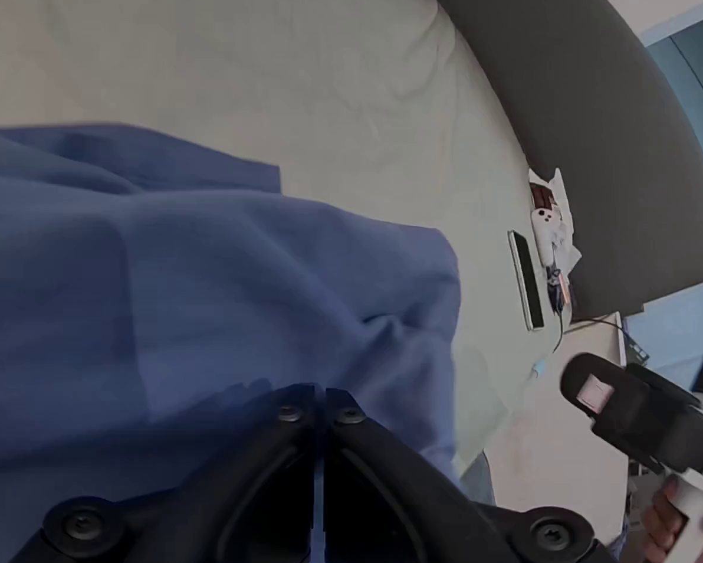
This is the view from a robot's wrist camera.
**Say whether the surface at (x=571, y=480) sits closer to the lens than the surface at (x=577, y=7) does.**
no

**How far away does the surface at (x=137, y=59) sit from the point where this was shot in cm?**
Estimated at 12.0 centimeters.

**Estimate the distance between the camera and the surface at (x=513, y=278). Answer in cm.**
Approximately 45.0 centimeters.

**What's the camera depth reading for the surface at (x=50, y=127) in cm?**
Somewhere near 8.7 centimeters.

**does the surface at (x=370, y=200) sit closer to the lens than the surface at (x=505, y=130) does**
yes

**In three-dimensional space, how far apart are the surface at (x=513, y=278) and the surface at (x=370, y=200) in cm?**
It's about 31.6 centimeters.

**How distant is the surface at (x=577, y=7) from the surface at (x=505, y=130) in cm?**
Approximately 51.5 centimeters.

